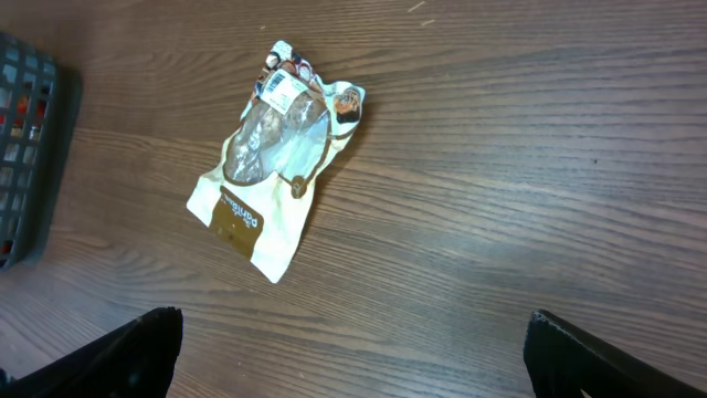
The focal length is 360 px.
**Checking: how far is pixel x=359, y=149 from my camera right now? Reply in plain English.**
Depth: 37.1 cm.

**Is the camera more than 55 cm away from pixel x=471, y=262? Return a boolean.**
false

**So how far away from us is pixel x=428, y=337 in this picture? Reply in plain English.**
Roughly 32.5 cm.

**Judging from the image, how far is pixel x=291, y=163 from pixel x=428, y=337? Reply in plain English.**
My estimate is 21.4 cm.

**Checking: how far is pixel x=329, y=21 from my camera right now? Reply in plain English.**
It's roughly 40.2 cm from the lens.

**Estimate the distance from the camera to pixel x=51, y=149. Reply in plain English.**
Somewhere near 57.7 cm.

